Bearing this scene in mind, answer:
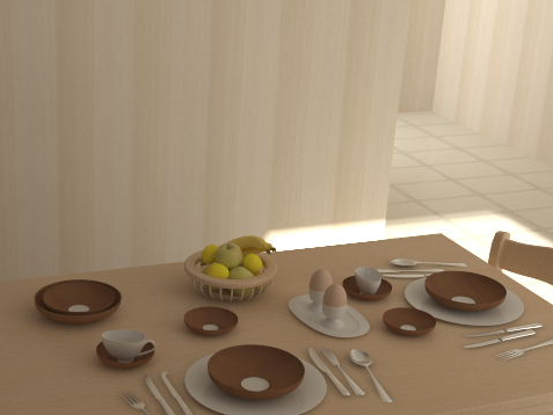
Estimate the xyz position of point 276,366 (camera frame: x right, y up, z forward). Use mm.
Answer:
(0, -344, 2211)

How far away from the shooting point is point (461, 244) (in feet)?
17.0

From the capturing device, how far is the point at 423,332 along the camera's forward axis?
2.40 m

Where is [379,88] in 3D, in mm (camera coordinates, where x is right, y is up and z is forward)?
(451, 520, 4542)

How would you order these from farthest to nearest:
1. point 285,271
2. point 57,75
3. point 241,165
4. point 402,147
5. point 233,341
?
point 402,147 > point 241,165 > point 57,75 > point 285,271 > point 233,341

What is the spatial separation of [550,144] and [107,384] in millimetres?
4990

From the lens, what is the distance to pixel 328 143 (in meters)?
4.52

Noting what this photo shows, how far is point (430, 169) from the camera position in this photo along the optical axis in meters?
6.36

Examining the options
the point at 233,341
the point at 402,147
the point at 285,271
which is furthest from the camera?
the point at 402,147

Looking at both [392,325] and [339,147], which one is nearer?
[392,325]

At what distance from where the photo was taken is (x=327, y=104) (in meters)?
4.46

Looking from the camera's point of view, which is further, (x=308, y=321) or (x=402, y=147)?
(x=402, y=147)

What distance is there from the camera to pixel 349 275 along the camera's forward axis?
2.75m

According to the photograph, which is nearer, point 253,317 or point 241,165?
point 253,317

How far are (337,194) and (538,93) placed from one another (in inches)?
100

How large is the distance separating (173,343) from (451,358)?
2.07ft

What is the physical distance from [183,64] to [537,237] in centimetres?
224

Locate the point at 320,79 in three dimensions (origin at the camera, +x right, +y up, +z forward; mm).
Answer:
(186, 544, 4404)

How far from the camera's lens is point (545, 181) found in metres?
6.28

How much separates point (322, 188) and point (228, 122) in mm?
573

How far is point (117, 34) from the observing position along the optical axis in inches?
156

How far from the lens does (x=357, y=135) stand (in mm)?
4573

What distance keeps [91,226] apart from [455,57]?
4.02 m
